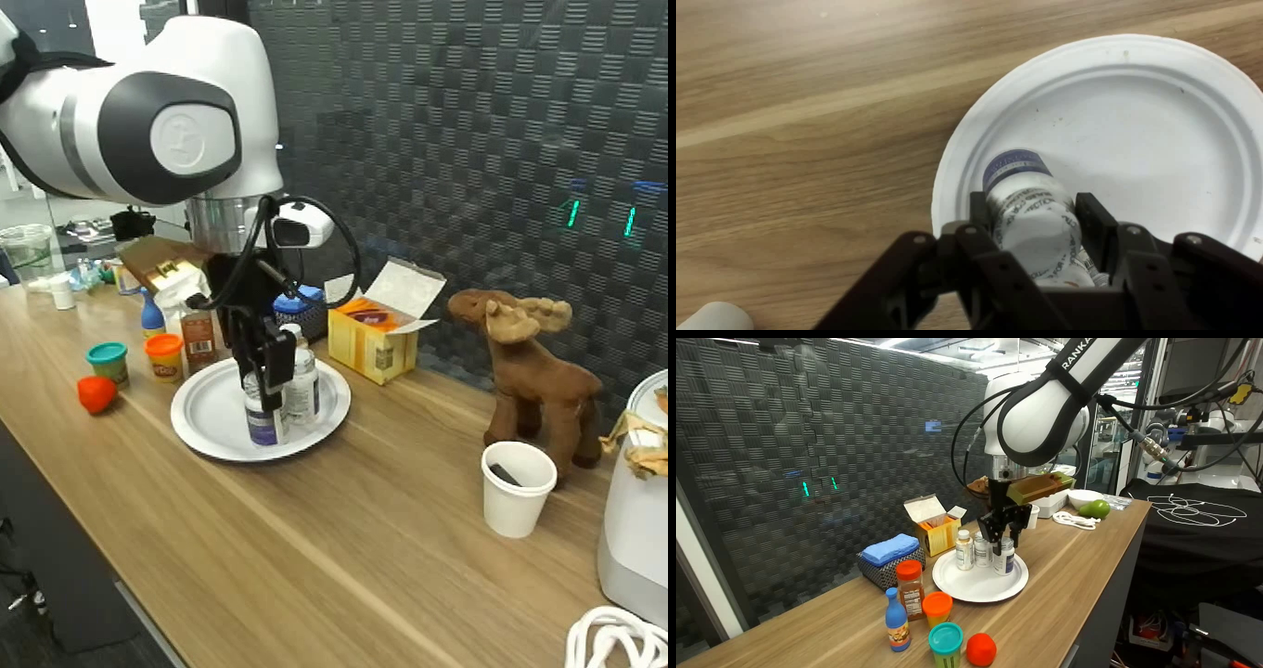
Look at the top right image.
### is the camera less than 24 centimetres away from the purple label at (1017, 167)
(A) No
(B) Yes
(B)

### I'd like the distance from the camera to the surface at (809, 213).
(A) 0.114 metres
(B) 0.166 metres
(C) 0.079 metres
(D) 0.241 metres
(D)

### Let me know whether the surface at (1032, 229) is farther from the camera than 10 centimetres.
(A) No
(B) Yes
(B)

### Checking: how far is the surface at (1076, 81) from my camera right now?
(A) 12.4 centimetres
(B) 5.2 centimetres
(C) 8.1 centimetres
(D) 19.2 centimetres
(D)

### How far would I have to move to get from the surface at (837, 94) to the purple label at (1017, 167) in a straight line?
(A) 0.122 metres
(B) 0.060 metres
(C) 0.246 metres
(A)

